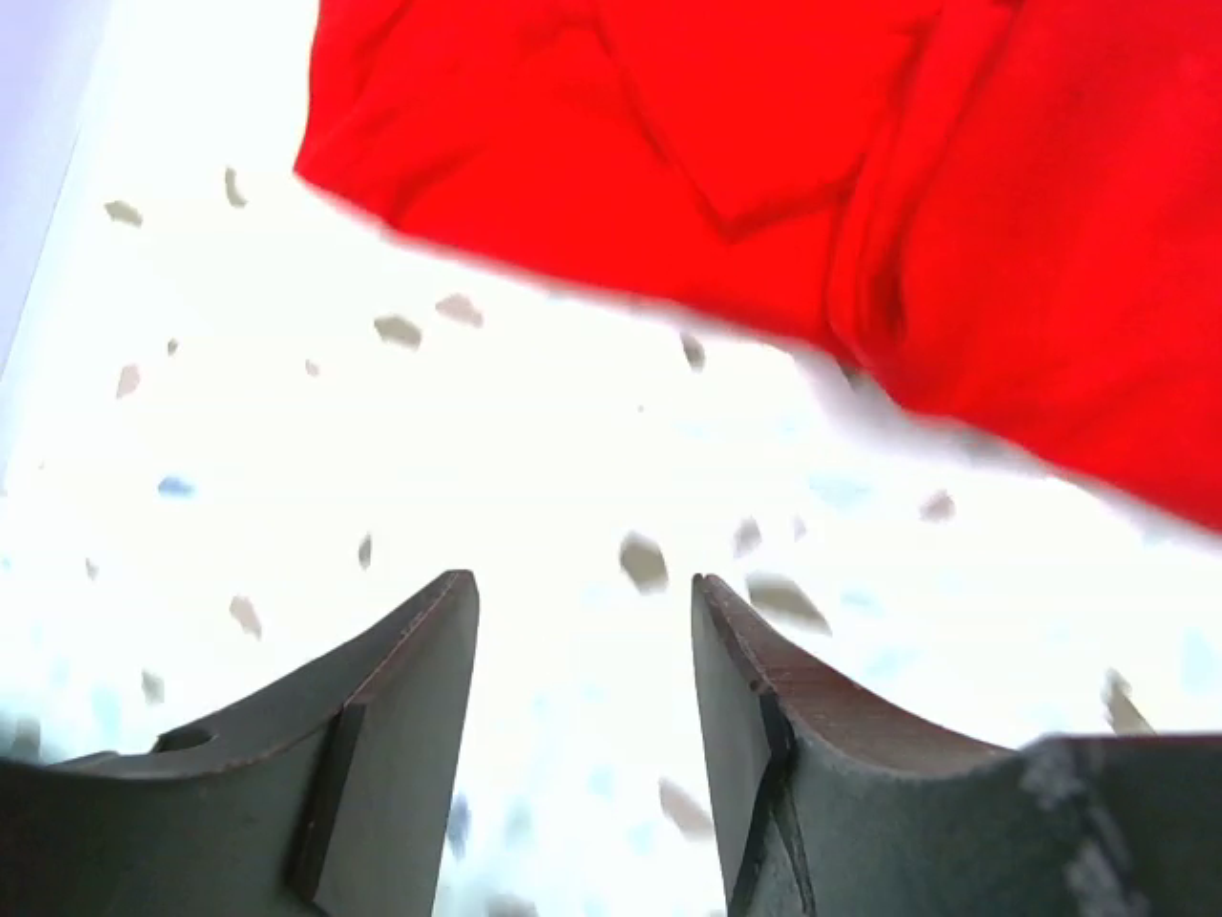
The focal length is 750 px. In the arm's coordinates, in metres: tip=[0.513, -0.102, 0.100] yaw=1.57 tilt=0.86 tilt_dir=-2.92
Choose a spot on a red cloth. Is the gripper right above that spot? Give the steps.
Red cloth: at (961, 195)
Going straight down, the gripper lands at: (661, 540)
Offset right in the image ≈ 0.086 m
Offset up in the image ≈ 0.100 m
Image right, in the arm's axes = (cos(yaw), sin(yaw)) = (cos(1.57), sin(1.57)) = (0.001, 1.000)
Image up, in the arm's axes = (-sin(yaw), cos(yaw)) = (-1.000, 0.001)
Move = offset right × image right + offset up × image up = 0.086 × (0.001, 1.000) + 0.100 × (-1.000, 0.001) = (-0.100, 0.086) m
Goal = tip + move = (0.513, -0.102) + (-0.100, 0.086) = (0.413, -0.016) m
Distance to move = √((-0.100)² + 0.086²) = 0.132 m
Lined up (within 0.02 m)? 0.132 ≥ 0.02, so no
